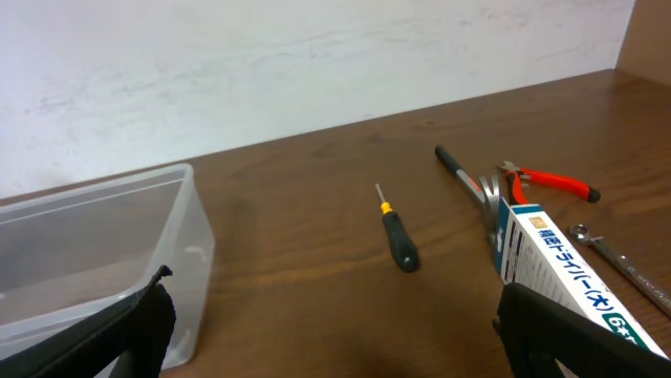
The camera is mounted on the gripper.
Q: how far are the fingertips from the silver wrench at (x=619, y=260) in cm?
I estimate 29.4 cm.
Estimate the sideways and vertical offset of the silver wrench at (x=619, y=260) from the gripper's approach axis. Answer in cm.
Move 23.2 cm to the right and 9.6 cm down.
